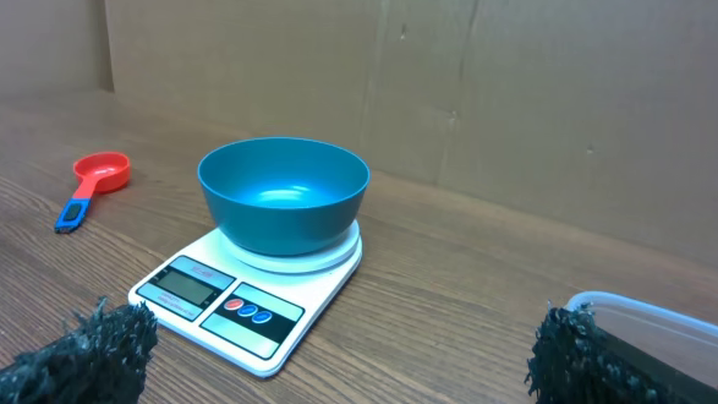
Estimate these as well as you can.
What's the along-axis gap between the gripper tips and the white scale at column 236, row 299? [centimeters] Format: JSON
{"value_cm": 19}

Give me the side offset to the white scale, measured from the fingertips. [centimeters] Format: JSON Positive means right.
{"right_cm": -10}

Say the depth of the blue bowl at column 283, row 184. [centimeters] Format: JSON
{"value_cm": 47}

